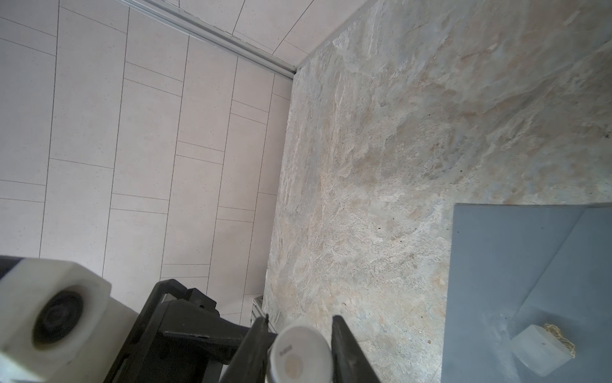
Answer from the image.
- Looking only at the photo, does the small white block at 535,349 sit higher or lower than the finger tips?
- lower
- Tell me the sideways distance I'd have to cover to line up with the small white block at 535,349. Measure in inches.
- right 8 in
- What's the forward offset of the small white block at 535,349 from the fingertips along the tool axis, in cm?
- 4 cm
